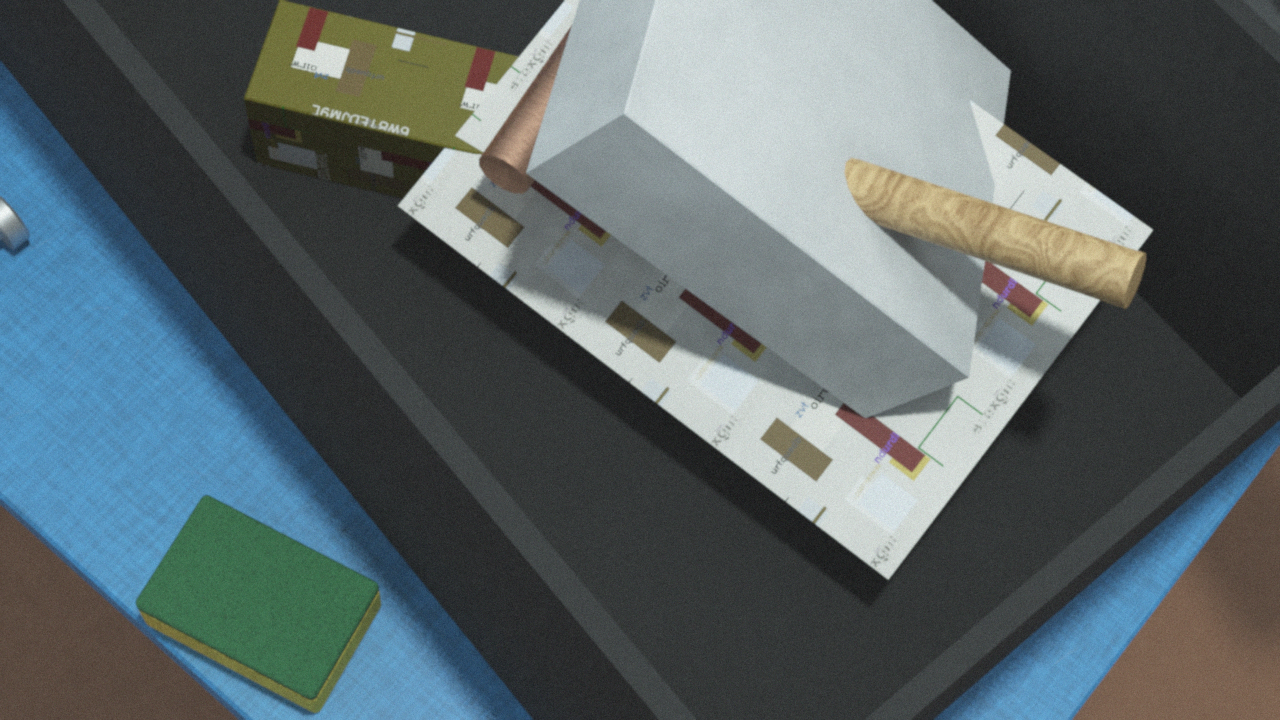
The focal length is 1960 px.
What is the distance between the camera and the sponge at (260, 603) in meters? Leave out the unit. 0.900
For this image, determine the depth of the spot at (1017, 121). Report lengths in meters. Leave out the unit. 1.027
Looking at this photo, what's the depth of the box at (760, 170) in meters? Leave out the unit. 0.826
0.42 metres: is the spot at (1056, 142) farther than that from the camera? yes
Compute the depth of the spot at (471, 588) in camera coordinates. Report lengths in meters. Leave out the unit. 0.849
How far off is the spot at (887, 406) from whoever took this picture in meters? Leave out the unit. 0.912
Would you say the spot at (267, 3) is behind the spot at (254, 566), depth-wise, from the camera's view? yes
